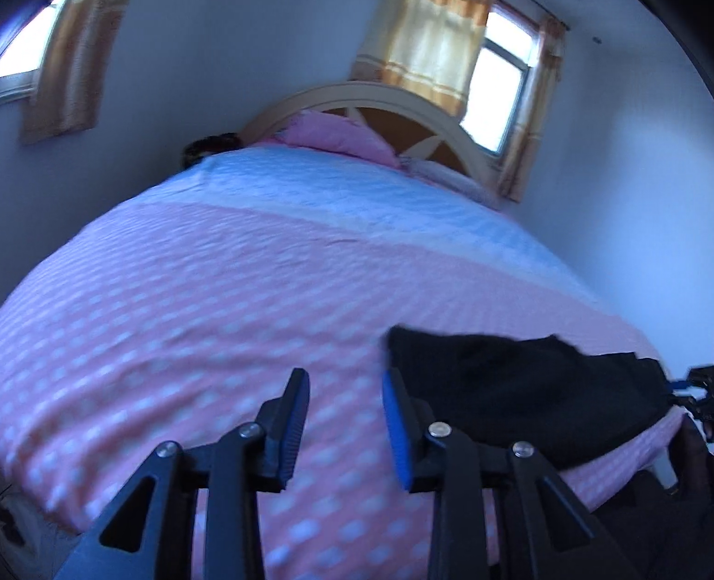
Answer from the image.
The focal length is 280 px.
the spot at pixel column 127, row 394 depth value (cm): 11
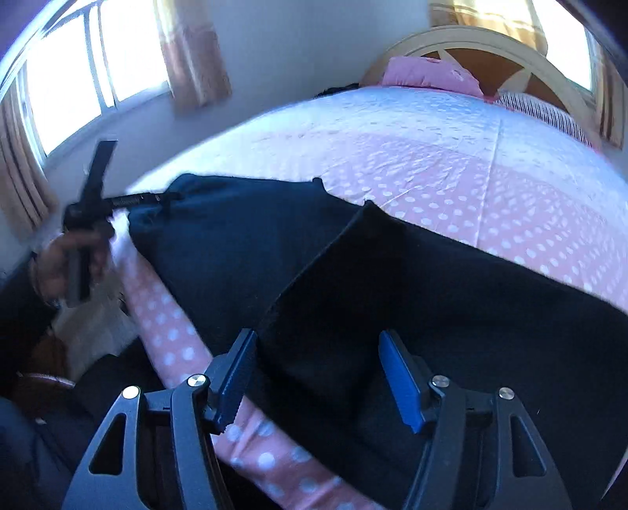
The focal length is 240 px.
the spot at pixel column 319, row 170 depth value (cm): 29
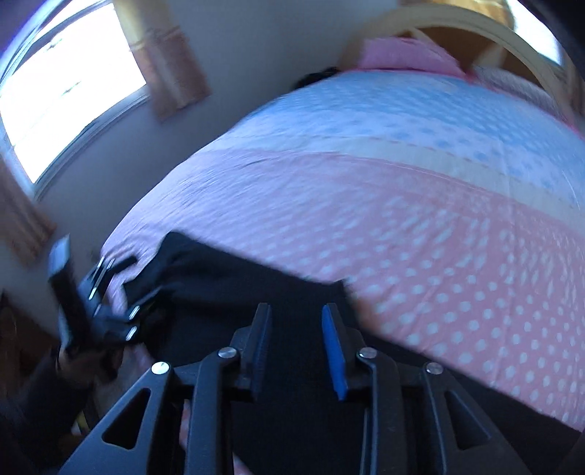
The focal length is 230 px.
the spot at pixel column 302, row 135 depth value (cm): 44
